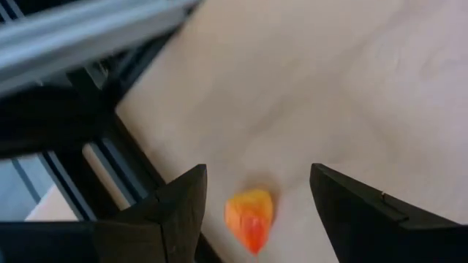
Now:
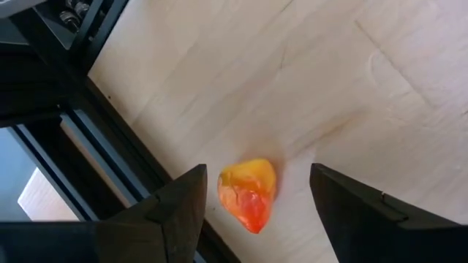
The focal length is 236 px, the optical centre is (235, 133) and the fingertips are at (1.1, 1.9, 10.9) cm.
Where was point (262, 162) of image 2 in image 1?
[261, 192]
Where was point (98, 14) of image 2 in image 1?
[130, 61]
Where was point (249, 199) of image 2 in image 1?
[251, 224]
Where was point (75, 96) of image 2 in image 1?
[104, 127]
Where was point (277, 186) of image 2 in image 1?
[274, 213]
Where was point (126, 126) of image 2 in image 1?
[143, 154]
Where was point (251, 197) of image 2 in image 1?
[252, 222]
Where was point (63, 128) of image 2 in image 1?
[87, 153]
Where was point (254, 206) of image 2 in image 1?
[254, 229]
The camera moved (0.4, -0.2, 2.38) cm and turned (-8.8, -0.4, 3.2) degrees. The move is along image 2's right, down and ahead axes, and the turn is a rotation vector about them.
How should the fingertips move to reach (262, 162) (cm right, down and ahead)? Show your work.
In image 1: (261, 192)
Lens distortion: small
With the camera's turn undone = (261, 192) rotated by (8.8, 0.4, -3.2) degrees = (264, 153)
Shift in y = 153 - 162 = -9 px, too small to triangulate
Estimated depth ≈ 11.9 cm
Right of the camera = (x - centre x) · depth / focal length = (262 - 235) · 11.9 / 236 = 1.4 cm
Down from the camera = (y - centre y) · depth / focal length = (162 - 133) · 11.9 / 236 = 1.5 cm
Offset = (right, down, depth) - fingertips = (1.4, 1.5, 11.9) - (1.1, 1.9, 10.9) = (0.3, -0.4, 1.0) cm
Between the fingers? maybe
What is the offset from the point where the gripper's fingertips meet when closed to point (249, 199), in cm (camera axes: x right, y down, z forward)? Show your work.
In image 1: (251, 224)
Lens distortion: small
With the camera's turn undone = (251, 224) rotated by (8.8, 0.4, -3.2) degrees = (256, 183)
Shift in y = 183 - 199 = -16 px
Pixels from centre = 183 - 133 = 50 px
Depth = (focal length · move down - pixels from centre · move ahead) / shift = (236 · (-0.2) - 50 · 2.38) / (-16) = (-47.2 - 119) / (-16) = -166.2 / (-16) = 10.4 cm
Right of the camera = (x - centre x) · depth / focal length = (249 - 235) · 10.4 / 236 = 0.6 cm
Down from the camera = (y - centre y) · depth / focal length = (199 - 133) · 10.4 / 236 = 2.9 cm
Offset = (right, down, depth) - fingertips = (0.6, 2.9, 10.4) - (1.1, 1.9, 10.9) = (-0.5, 1.0, -0.5) cm
Between the fingers? yes
